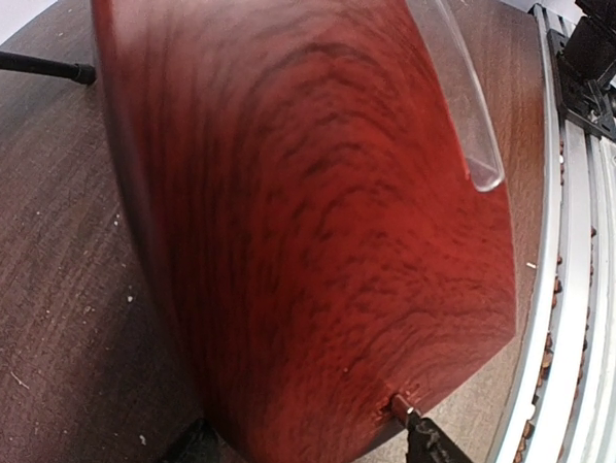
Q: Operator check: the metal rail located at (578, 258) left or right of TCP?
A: Pretty sure it's right.
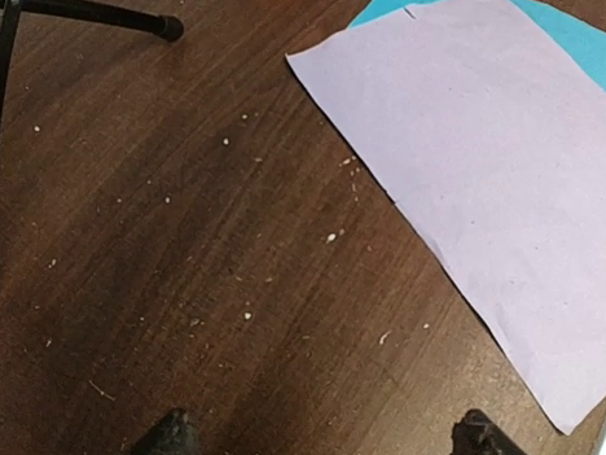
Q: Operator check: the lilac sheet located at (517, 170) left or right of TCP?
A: Pretty sure it's right.
